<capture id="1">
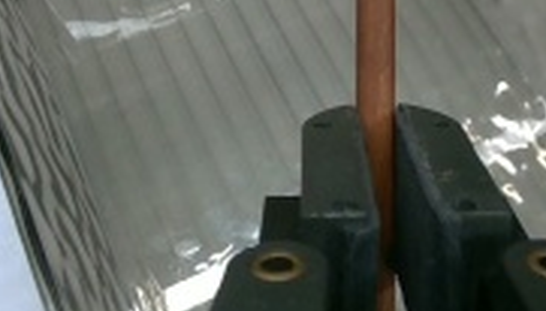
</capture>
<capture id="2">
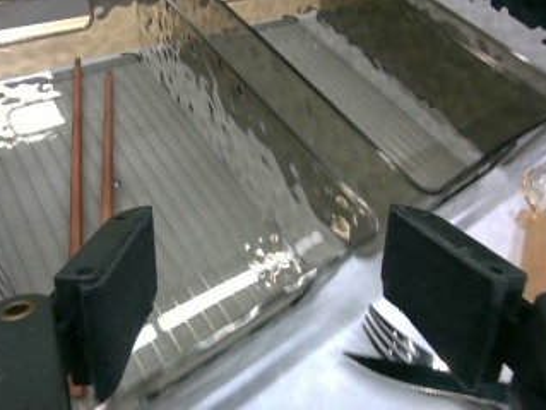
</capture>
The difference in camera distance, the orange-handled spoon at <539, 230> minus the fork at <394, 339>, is 6.8 cm.
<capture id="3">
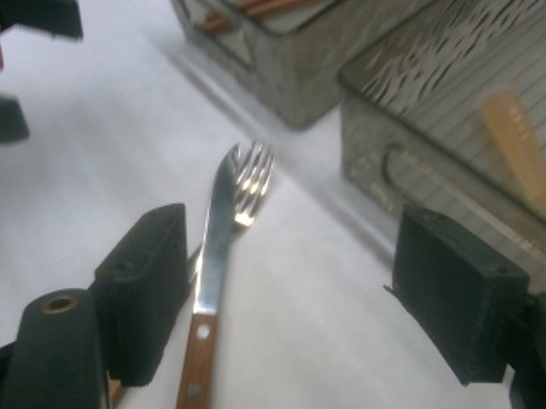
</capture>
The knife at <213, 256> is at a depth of 20.8 cm.
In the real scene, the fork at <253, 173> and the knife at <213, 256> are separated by 6.0 cm, point to point.
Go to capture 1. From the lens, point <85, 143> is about 21.8 cm away.
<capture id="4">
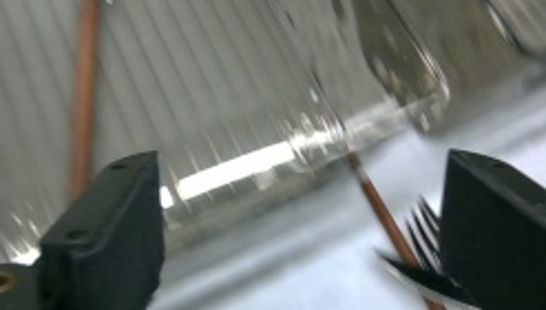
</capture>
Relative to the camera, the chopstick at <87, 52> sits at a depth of 21.3 cm.
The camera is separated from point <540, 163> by 24.0 cm.
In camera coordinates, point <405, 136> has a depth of 23.2 cm.
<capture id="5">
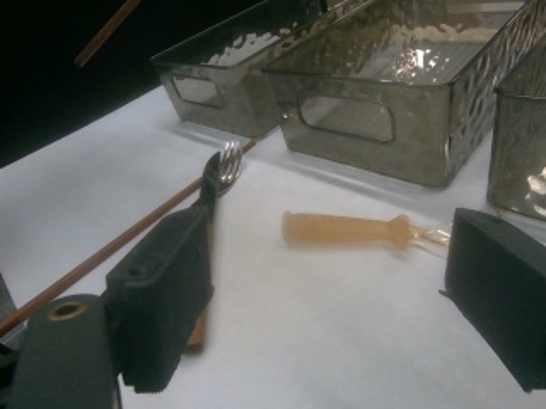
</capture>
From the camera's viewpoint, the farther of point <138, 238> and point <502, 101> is point <138, 238>.
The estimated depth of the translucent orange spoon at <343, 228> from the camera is 23.1 cm.
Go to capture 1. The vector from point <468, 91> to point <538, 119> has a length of 2.5 cm.
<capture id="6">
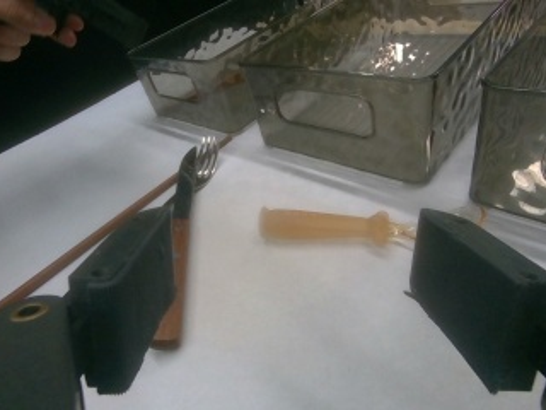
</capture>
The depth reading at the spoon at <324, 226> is 23.1 cm.
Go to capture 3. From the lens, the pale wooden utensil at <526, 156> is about 20.4 cm away.
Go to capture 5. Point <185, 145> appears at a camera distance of 40.6 cm.
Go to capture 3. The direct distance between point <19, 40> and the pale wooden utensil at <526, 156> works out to 42.2 cm.
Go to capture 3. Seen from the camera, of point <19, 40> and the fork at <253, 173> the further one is point <19, 40>.
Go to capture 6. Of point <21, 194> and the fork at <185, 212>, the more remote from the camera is point <21, 194>.
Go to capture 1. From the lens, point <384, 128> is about 9.4 cm away.
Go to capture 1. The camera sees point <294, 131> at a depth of 21.7 cm.
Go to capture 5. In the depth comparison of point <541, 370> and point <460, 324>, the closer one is point <541, 370>.
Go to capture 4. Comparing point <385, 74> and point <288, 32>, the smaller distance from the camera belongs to point <385, 74>.
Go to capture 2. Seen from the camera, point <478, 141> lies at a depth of 30.9 cm.
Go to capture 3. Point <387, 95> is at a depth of 20.7 cm.
